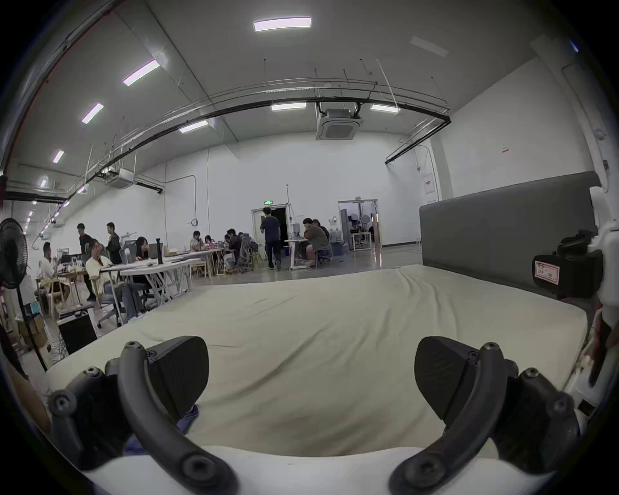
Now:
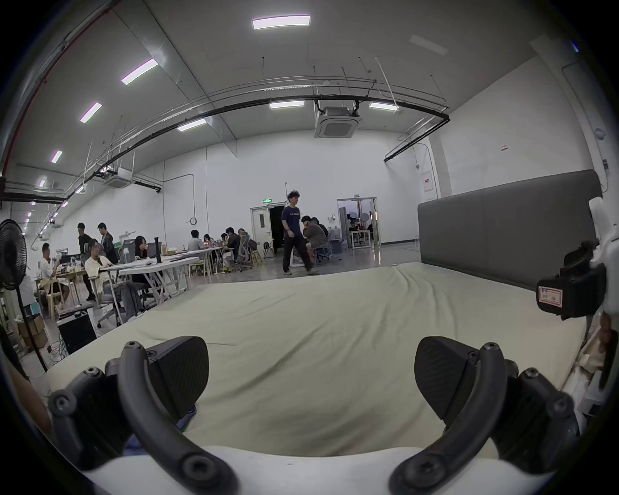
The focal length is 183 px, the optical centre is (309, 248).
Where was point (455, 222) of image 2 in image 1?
[456, 224]
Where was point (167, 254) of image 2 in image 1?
[169, 255]
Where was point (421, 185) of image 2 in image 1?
[423, 187]
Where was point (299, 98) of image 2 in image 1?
[301, 100]
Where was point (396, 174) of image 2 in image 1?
[397, 176]
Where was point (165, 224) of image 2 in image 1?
[166, 225]
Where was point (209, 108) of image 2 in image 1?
[210, 109]
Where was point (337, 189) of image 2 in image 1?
[338, 191]
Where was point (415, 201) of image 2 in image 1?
[416, 203]
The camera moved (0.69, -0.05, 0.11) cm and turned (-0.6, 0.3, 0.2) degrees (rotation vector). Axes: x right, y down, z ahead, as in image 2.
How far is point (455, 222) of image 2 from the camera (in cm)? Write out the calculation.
In image 1: (456, 224)
Lens distortion: too large to triangulate
Depth ≈ 96.4 cm
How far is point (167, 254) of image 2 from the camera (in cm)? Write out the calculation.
In image 1: (169, 255)
Lens distortion: too large to triangulate
Depth ≈ 222.4 cm
